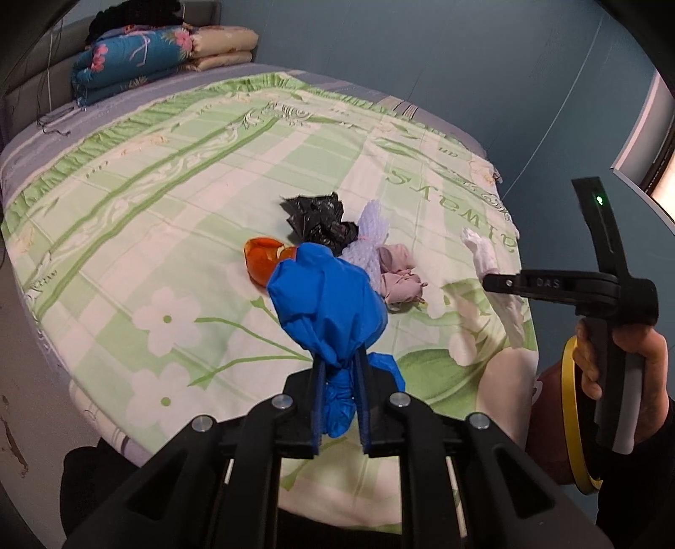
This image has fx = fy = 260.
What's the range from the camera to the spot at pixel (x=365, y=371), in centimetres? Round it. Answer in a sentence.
The spot at pixel (x=365, y=371) has a depth from the camera of 9 centimetres.
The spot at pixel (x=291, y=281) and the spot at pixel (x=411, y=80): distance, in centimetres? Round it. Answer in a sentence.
As the crow flies, the spot at pixel (x=291, y=281) to the spot at pixel (x=411, y=80) is 172 centimetres.
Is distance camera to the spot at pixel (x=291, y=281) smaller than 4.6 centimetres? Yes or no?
No.
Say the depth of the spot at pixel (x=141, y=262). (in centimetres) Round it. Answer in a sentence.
The spot at pixel (x=141, y=262) is at a depth of 23 centimetres.
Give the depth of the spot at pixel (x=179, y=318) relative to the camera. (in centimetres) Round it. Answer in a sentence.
The distance from the camera to the spot at pixel (x=179, y=318) is 21 centimetres.
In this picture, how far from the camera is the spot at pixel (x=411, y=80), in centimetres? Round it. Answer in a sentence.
The camera sees the spot at pixel (x=411, y=80) at a depth of 118 centimetres.
